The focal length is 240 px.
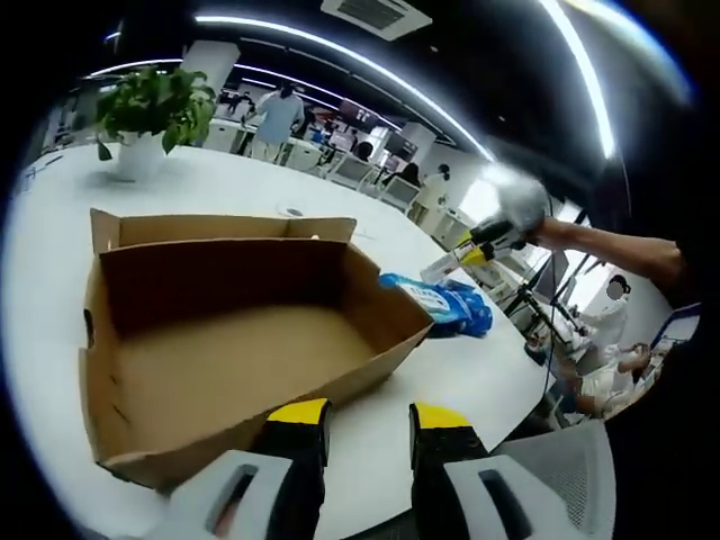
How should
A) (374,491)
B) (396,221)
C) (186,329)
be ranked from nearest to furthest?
(374,491), (186,329), (396,221)

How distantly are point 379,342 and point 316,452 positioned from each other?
227 millimetres

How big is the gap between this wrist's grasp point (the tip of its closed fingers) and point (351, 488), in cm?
11.7

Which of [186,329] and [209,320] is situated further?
[209,320]

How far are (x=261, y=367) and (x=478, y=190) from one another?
5.226 meters

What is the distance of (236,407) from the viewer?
157 mm

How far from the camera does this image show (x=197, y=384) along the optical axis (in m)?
0.151

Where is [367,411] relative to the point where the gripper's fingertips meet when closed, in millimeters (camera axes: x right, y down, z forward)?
(0, 71, 99)

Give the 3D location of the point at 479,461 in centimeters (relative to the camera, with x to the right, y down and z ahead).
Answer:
(3.3, 5.1, 5.3)

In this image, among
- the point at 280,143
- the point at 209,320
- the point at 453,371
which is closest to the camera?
the point at 209,320

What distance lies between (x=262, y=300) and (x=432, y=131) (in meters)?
5.996

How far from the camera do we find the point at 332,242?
28.4 cm

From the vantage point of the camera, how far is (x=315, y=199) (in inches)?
27.77

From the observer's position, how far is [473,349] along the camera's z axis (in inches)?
17.00

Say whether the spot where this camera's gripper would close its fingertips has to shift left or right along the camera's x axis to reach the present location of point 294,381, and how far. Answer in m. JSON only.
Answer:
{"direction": "left", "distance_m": 0.070}

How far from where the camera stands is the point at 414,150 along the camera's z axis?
3.126 meters

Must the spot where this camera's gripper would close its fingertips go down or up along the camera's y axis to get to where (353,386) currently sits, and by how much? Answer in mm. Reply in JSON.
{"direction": "down", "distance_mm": 27}

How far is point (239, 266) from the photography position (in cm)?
21.2

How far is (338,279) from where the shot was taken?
0.318 meters

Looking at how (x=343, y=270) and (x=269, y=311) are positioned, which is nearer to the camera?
(x=269, y=311)

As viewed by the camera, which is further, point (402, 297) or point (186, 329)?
point (402, 297)

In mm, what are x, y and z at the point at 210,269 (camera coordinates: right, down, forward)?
(-153, -22, 190)

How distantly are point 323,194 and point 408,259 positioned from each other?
1.369ft

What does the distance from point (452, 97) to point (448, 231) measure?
256.4 centimetres

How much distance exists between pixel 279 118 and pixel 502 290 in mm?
2934

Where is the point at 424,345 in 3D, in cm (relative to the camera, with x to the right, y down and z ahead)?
(8.7, 8.4, 36.4)

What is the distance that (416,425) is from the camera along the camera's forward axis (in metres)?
0.081
